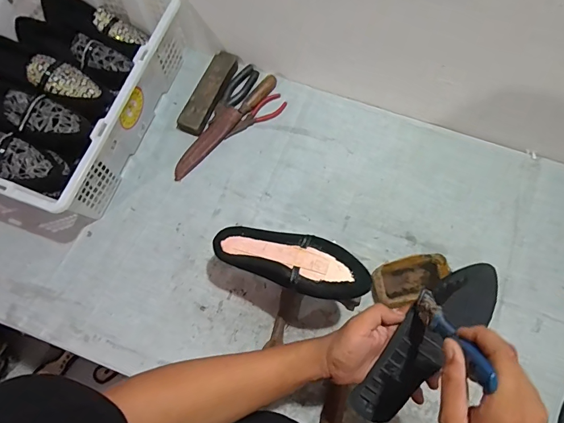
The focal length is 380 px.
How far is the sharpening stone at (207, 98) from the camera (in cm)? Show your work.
Edge pixels: (230, 53), (185, 132)
Real size parallel to the image plane ≈ 19.6 cm
Apparent size = √((230 - 185)² + (132 - 53)²) = 91 px
Depth = focal length × real size / apparent size = 380 × 19.6 / 91 = 81.8 cm
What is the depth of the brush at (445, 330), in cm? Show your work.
Edge pixels: (419, 295), (495, 390)
Real size parallel to the image plane ≈ 11.7 cm
Apparent size = √((495 - 419)² + (390 - 295)²) = 122 px
Depth = focal length × real size / apparent size = 380 × 11.7 / 122 = 36.4 cm
